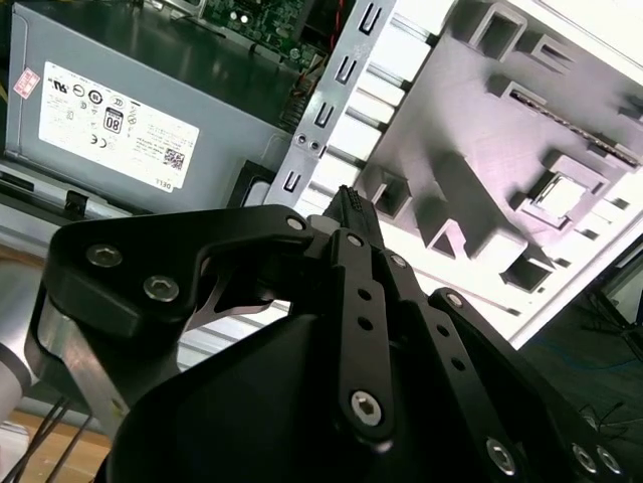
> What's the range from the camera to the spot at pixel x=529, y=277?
It's about 400 millimeters away.
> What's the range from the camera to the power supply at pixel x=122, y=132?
It's about 206 millimeters away.
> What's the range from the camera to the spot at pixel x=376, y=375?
It's about 73 millimeters away.
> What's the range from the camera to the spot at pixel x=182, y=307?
It's about 76 millimeters away.
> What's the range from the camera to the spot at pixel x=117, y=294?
It's about 72 millimeters away.
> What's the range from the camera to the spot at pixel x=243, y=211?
It's about 114 millimeters away.
